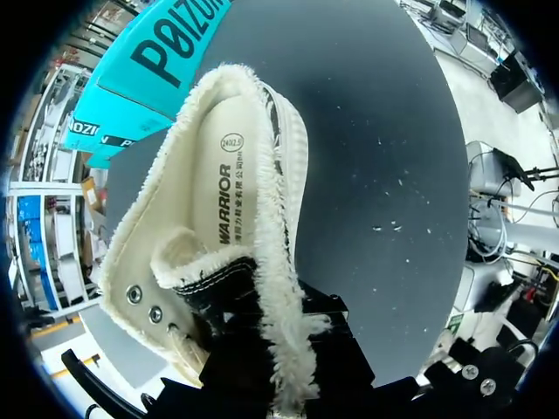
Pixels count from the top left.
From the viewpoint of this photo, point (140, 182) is 24.2 centimetres away.
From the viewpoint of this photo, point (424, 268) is 14.6 centimetres away.
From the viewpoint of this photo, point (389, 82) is 14.8 centimetres away.
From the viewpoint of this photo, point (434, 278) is 14.2 centimetres away.
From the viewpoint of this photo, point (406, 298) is 15.0 centimetres away.
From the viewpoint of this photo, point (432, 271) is 14.3 centimetres away.
